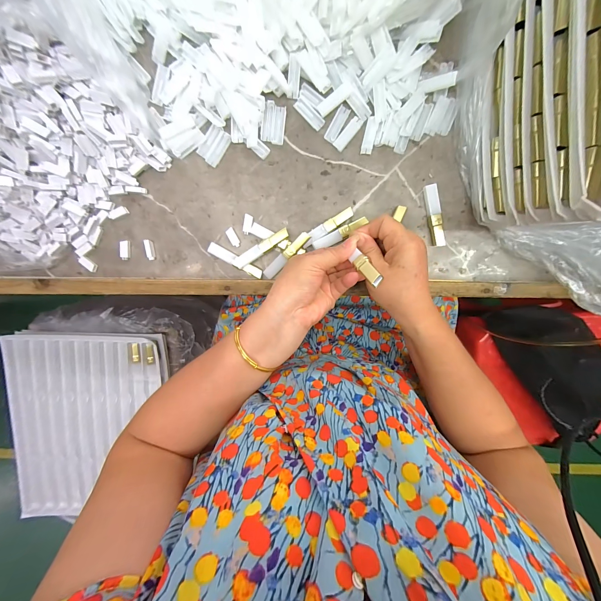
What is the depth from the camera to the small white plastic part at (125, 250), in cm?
34.5
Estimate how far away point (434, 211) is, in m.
0.322
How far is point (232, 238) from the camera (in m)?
0.335
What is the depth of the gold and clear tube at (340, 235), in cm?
33.1
